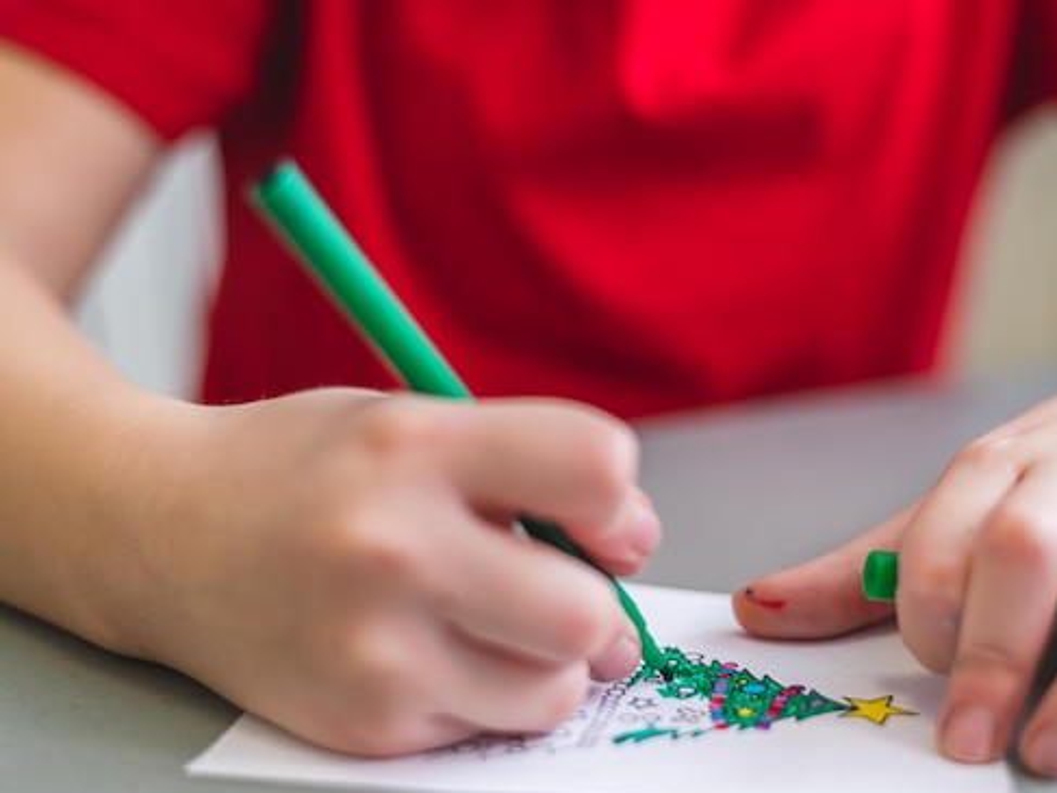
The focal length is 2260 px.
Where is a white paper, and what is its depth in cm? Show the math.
Location: (691, 748)
Edges: (189, 768), (1003, 768)
Apparent size = 1003 - 189 = 814 px
Actual size ≈ 14.0 cm
Depth = focal length × actual size / apparent size = 2260 × 14.0 / 814 = 38.9 cm
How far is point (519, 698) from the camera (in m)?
0.38
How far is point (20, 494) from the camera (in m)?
0.44
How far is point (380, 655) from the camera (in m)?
0.37
